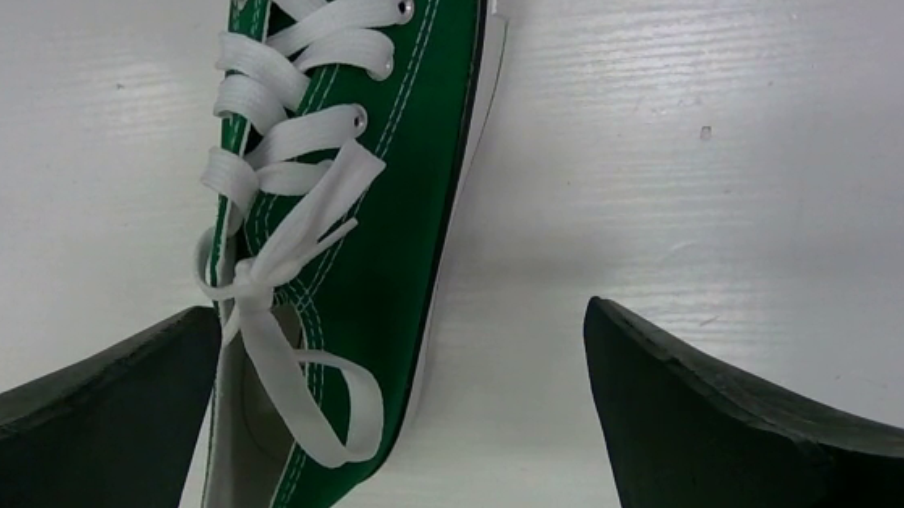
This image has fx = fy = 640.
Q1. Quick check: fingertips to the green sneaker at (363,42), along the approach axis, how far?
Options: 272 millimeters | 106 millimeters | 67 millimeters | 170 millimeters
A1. 67 millimeters

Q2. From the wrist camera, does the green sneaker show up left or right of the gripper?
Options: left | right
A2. left

